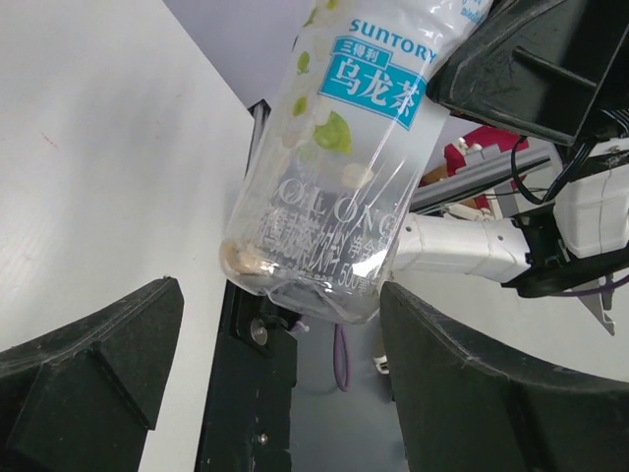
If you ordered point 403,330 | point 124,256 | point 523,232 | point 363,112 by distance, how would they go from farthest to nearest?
1. point 523,232
2. point 124,256
3. point 363,112
4. point 403,330

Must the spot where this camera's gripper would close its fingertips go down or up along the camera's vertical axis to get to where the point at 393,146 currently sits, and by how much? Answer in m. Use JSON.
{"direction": "up", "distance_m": 0.047}

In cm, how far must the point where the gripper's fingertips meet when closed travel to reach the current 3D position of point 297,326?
41.0

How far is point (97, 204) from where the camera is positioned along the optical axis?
0.327 metres

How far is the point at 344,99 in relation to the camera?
0.135 meters

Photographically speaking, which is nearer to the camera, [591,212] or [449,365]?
[449,365]

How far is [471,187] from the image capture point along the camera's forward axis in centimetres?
76.0

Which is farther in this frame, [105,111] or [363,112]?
[105,111]

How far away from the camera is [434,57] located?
137 millimetres

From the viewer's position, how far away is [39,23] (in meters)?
0.331

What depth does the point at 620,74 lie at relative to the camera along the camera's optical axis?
270mm

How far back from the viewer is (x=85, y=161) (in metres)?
0.329

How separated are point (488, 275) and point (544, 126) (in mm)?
372

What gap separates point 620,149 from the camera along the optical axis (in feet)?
0.981

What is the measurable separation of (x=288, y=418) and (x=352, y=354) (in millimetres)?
243

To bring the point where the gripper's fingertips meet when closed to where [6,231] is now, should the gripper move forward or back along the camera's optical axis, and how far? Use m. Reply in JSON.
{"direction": "forward", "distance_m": 0.106}

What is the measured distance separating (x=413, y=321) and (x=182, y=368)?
293 mm

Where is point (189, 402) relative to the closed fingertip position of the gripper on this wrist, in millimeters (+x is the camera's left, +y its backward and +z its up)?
(91, -197, -120)

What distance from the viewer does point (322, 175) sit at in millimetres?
136

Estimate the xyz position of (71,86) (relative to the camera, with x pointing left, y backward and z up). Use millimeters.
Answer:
(201, -340, 124)

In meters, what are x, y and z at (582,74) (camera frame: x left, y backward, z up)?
(-0.104, -0.172, 0.063)

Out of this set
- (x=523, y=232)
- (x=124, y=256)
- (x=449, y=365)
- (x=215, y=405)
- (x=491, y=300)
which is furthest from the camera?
(x=491, y=300)

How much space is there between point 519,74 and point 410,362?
0.388 ft

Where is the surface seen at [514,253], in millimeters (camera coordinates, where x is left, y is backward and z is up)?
(-229, -500, -20)

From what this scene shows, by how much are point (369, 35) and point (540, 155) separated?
2.135 feet

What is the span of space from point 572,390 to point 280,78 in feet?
2.237

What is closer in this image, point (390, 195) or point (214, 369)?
point (390, 195)
